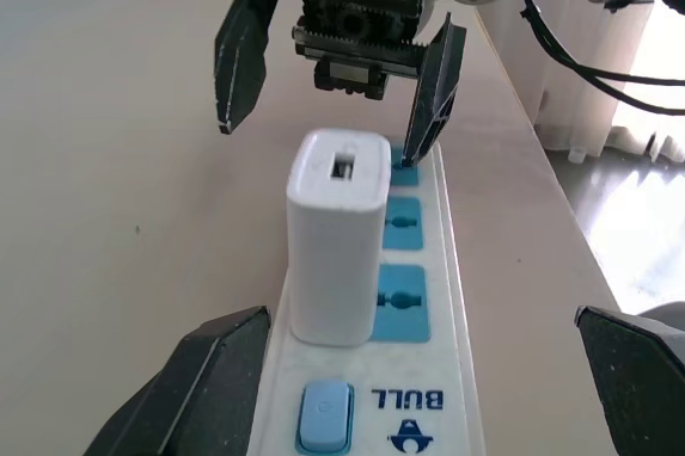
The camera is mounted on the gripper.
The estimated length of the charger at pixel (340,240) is 6.0 centimetres.
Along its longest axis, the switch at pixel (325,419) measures 1.9 centimetres.
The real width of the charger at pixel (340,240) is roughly 2.3 centimetres.
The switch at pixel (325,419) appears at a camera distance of 11.5 centimetres.
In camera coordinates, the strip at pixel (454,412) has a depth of 12.0 centimetres.
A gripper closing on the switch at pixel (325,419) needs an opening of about 1.3 centimetres.
